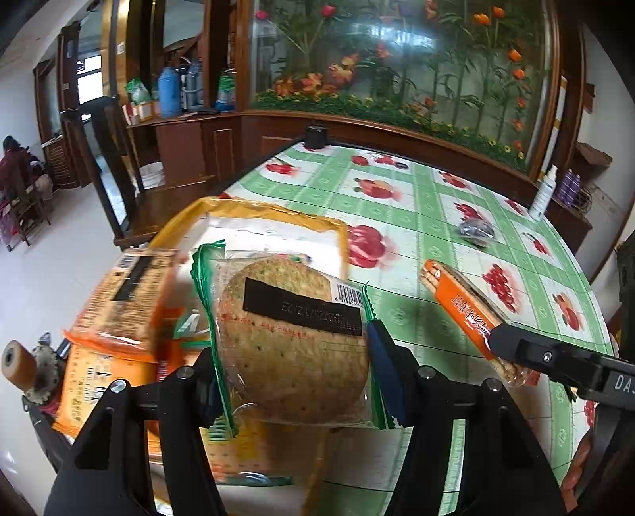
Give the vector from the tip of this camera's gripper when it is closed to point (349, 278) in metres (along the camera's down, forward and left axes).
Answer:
(-0.015, 0.127, -0.048)

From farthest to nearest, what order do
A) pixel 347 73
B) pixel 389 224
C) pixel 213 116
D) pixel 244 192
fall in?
pixel 213 116
pixel 347 73
pixel 244 192
pixel 389 224

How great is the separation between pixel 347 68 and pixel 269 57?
1.501 feet

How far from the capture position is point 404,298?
240 mm

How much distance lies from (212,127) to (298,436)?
1.49 meters

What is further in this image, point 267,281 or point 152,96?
point 152,96

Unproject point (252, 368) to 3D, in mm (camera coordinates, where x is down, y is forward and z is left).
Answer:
(36, 75, 18)

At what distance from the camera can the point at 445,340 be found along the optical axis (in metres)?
0.20

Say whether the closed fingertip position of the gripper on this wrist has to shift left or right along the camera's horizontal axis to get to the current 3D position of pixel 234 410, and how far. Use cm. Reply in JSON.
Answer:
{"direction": "left", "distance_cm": 2.3}

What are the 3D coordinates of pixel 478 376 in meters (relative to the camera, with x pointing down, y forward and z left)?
(0.110, 0.168, -0.164)

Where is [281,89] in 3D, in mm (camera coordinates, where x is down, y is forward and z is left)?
(-962, 1126, 133)

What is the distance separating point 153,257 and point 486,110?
5.145ft

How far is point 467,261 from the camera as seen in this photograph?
0.955ft

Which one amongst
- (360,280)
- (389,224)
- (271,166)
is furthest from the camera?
(271,166)

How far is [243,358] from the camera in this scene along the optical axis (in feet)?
0.25

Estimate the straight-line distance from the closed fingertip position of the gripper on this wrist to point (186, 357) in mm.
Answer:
84

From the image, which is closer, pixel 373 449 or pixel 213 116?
pixel 373 449

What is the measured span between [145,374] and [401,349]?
139mm

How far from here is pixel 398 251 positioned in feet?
0.97

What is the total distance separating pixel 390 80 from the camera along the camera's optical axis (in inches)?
37.74

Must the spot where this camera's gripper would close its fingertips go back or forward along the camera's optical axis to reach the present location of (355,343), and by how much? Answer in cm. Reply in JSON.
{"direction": "back", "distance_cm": 2.8}

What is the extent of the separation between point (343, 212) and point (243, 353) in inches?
12.12

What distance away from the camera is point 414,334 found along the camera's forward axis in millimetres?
207

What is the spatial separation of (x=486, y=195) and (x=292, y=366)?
0.67m

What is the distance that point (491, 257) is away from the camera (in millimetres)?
303

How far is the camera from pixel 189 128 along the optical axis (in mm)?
1170

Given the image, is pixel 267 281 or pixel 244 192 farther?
pixel 244 192
